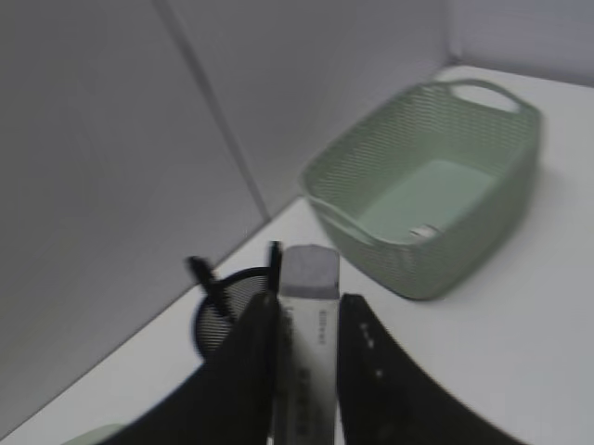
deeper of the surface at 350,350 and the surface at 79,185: The surface at 79,185.
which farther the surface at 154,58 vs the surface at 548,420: The surface at 154,58.
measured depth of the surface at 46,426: 15.7 inches.
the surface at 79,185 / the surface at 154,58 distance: 4.7 inches.
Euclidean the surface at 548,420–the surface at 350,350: 11.6 inches.
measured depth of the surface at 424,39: 24.2 inches.
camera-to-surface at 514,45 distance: 24.0 inches.
